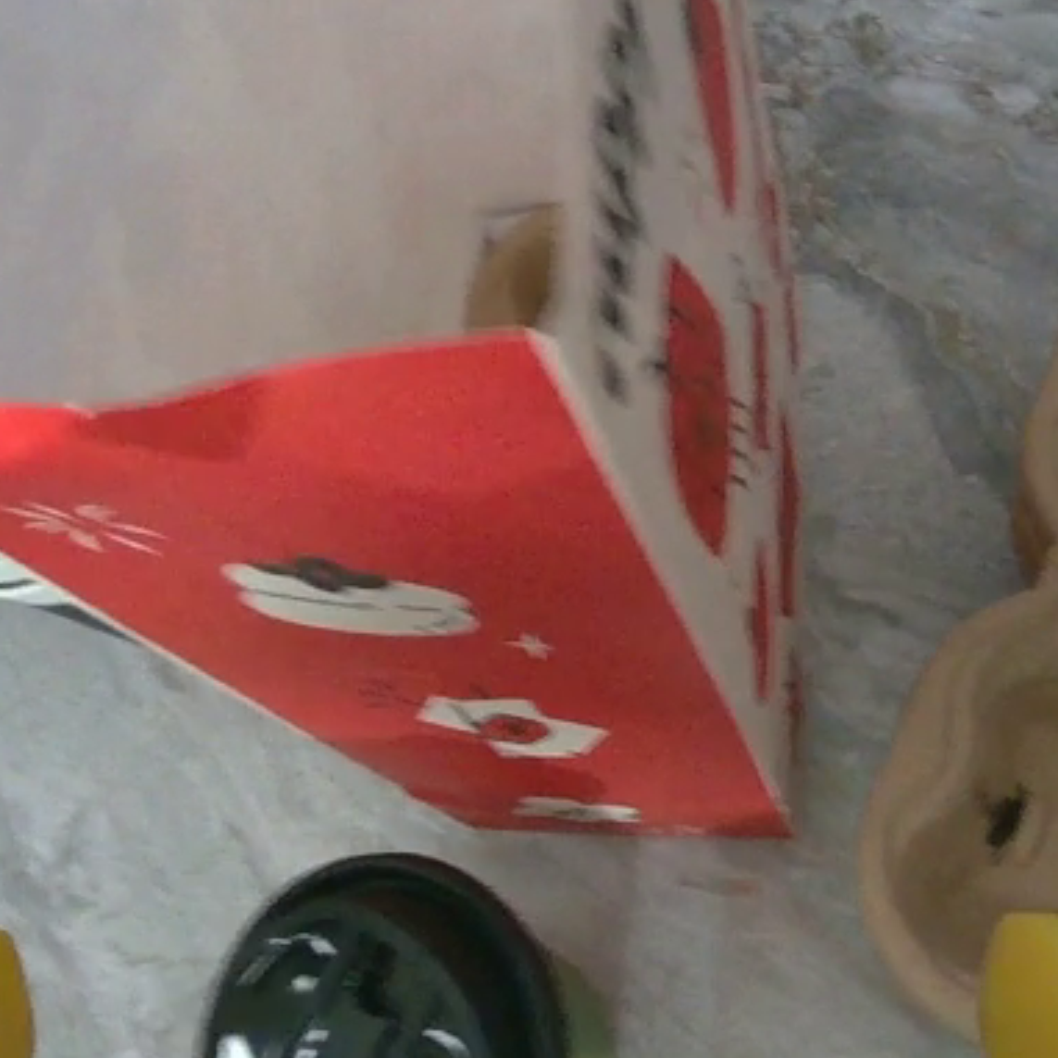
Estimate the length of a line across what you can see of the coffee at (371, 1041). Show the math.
Real size ≈ 8.2 cm
Endpoints: (201, 1041), (570, 1041)
Size in pixels = 570 − 201 = 369 px
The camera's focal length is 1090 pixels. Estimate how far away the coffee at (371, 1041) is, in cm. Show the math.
Distance from the camera = focal length × real size ÷ size in pixels = 1090 × 8.2 ÷ 369 = 24.2 cm
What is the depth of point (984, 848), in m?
0.261
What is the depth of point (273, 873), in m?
0.387
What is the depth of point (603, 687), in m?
0.203
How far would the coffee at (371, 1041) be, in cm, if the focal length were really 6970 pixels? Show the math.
Distance from the camera = focal length × real size ÷ size in pixels = 6970 × 8.2 ÷ 369 = 154.9 cm
